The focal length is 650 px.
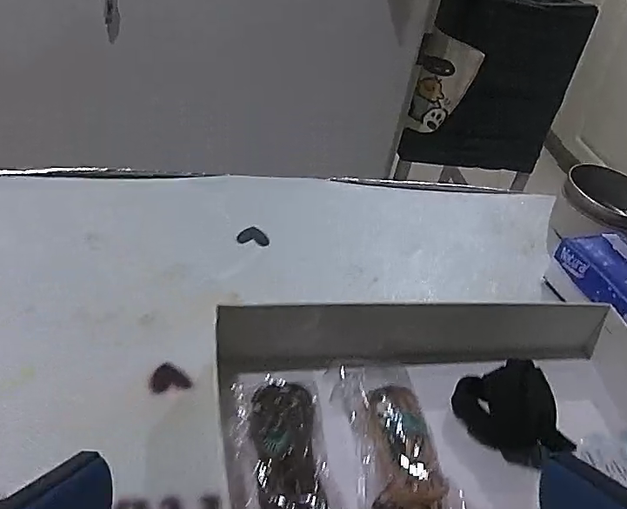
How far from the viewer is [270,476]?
0.353 m

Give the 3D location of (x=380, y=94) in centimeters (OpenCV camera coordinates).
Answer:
(13.5, -32.7, 129.3)

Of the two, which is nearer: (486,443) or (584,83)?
(486,443)

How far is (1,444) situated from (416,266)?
0.371m

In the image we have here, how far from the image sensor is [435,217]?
637 millimetres

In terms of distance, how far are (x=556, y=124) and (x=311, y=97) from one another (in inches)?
65.02

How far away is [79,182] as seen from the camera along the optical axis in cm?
58.2

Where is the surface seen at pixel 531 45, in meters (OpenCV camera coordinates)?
(0.477, -0.468, 1.327)

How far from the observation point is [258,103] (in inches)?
49.12

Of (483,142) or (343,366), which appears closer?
(343,366)

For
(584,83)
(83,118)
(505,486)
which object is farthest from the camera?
(584,83)

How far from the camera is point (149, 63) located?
114.6 cm

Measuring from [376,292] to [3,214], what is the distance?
332 mm

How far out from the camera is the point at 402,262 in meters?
0.569

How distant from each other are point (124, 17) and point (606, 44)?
1850 mm

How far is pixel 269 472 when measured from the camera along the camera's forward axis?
1.170 ft

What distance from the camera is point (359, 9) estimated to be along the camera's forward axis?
1163 millimetres

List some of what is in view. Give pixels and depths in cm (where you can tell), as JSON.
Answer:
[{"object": "tan bagged cord", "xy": [406, 452]}, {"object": "black fabric band", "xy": [510, 408]}, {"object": "shallow white tray", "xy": [415, 321], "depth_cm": 45.6}, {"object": "dark bagged cord", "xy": [286, 456]}]
